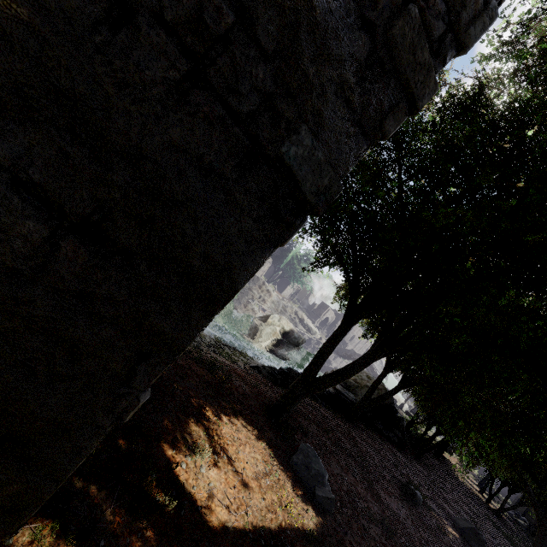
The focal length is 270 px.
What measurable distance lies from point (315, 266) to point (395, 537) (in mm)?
7820

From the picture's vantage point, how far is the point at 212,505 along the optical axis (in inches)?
154

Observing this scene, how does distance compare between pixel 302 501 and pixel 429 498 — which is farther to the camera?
pixel 429 498

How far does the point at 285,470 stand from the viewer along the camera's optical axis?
603 centimetres

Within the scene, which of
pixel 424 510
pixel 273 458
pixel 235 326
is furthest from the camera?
pixel 235 326

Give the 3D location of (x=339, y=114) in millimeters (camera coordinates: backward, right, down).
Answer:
(-2211, 535, -1282)

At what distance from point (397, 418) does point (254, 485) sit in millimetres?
19041

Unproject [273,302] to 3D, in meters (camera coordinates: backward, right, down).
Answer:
(-49.47, -0.08, 5.33)

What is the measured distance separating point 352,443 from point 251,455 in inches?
302

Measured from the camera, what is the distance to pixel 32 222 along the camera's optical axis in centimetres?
160

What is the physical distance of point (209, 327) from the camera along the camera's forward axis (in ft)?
57.5

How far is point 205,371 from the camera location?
24.5ft

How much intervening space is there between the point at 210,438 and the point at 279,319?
23551mm

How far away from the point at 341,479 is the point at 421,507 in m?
6.04

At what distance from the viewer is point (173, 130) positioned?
1.74 meters

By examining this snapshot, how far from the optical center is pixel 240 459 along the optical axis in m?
5.22

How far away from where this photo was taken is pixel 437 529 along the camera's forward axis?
988 centimetres

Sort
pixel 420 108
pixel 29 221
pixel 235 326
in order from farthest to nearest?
pixel 235 326 → pixel 420 108 → pixel 29 221

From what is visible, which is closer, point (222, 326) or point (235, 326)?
point (222, 326)

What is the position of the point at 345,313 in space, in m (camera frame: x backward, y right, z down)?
(-8.10, 2.14, 1.18)

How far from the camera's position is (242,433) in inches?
237

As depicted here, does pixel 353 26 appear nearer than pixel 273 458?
Yes

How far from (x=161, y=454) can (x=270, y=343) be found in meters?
24.8
